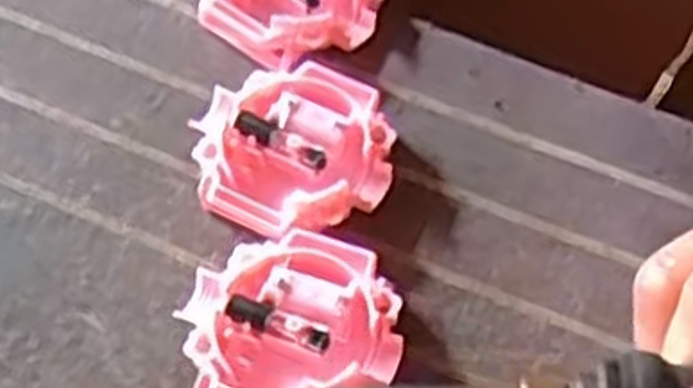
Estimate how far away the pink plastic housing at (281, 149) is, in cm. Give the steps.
Edges: (193, 149), (392, 149)
Real size ≈ 5.5 cm
Size in the image = 392 − 193 = 199 px
Focal length ≈ 1150 px
Depth = focal length × real size ÷ size in the image = 1150 × 5.5 ÷ 199 = 31.8 cm
